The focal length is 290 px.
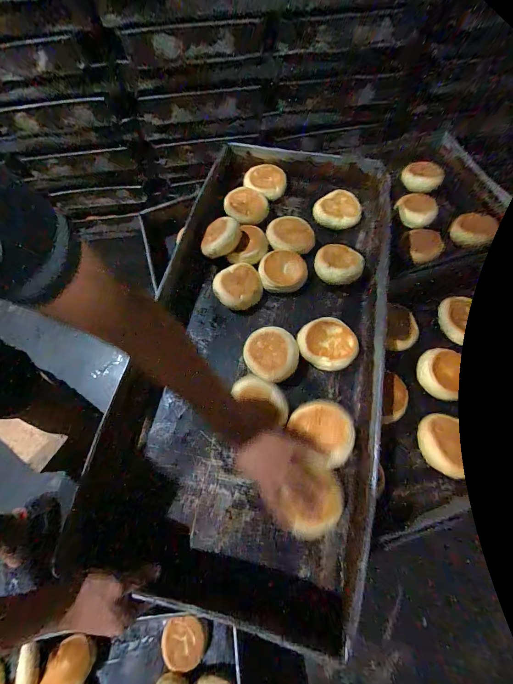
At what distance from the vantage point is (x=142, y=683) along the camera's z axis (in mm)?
588

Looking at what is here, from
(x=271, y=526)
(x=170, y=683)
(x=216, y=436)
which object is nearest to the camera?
(x=271, y=526)

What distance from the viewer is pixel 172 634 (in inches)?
23.71

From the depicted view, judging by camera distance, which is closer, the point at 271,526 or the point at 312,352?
the point at 271,526

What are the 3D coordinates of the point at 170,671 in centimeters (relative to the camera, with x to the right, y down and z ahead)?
(-17.0, 65.0, 57.6)

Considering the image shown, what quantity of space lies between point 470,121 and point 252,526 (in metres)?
0.86

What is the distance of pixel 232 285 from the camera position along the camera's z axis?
0.54 metres

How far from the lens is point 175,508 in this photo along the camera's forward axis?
0.41 m

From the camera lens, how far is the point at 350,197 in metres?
0.61

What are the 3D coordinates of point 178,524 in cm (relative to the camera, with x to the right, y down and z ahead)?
(-10.8, 25.3, 40.5)

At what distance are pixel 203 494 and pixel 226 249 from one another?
1.406 feet

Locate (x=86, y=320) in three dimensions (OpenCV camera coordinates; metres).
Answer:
(-0.294, -0.037, 0.507)

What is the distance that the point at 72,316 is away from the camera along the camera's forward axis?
0.49m

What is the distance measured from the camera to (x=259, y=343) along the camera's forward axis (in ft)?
1.58

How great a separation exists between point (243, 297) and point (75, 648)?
786mm

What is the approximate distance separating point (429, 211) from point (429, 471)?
55.1 centimetres

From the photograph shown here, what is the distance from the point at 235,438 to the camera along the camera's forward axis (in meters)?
0.46

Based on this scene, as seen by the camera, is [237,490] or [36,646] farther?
[36,646]

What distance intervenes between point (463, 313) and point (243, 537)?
537 millimetres

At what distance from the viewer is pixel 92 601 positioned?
30.4 centimetres

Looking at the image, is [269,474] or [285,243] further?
[285,243]

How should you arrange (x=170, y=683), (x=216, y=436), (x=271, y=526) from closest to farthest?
(x=271, y=526), (x=216, y=436), (x=170, y=683)

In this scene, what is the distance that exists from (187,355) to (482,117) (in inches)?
29.91
